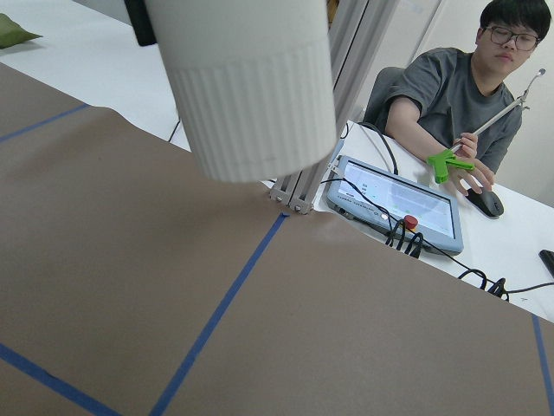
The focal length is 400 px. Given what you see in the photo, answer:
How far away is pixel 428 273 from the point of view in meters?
0.605

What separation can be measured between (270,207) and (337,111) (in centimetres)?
18.0

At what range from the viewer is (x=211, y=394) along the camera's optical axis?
0.371 m

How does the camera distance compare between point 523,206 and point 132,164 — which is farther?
point 523,206

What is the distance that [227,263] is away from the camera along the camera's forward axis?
50.5 centimetres

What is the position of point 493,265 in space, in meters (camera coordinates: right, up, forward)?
(0.462, -0.126, 0.857)

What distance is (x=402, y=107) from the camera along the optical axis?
50.07 inches

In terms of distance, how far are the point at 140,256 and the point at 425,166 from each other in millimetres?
919

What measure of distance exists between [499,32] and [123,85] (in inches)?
42.15

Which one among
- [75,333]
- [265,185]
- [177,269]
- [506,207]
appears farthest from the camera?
[506,207]

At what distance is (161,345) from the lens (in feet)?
1.295

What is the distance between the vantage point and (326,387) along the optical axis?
410 mm

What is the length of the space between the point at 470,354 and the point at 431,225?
39.4cm

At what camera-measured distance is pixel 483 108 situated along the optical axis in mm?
1316

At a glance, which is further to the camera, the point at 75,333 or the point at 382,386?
the point at 382,386

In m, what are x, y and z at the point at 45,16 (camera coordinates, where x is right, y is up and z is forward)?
(-0.717, 0.588, 1.228)

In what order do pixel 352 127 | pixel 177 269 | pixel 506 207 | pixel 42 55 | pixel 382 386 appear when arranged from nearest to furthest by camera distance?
pixel 382 386 < pixel 177 269 < pixel 42 55 < pixel 506 207 < pixel 352 127

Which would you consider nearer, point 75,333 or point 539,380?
point 75,333

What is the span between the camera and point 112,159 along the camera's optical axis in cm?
60.2

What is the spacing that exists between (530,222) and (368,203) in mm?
532

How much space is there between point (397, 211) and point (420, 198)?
0.364 ft

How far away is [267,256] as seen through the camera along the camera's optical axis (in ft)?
1.750

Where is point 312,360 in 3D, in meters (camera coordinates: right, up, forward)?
(0.037, -0.165, 0.430)
